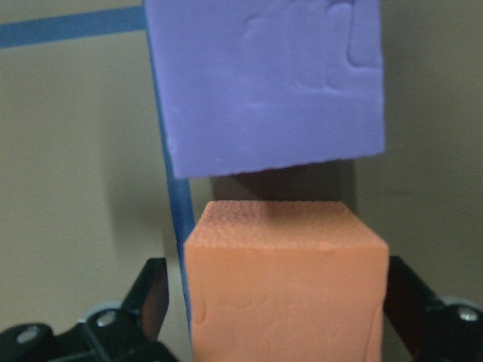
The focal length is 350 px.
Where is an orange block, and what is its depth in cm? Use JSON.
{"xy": [287, 286], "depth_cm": 10.5}
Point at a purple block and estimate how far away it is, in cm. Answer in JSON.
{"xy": [272, 84], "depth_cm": 9.3}
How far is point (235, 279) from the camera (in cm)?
10.5
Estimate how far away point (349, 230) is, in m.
0.116
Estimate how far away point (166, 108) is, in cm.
9.6
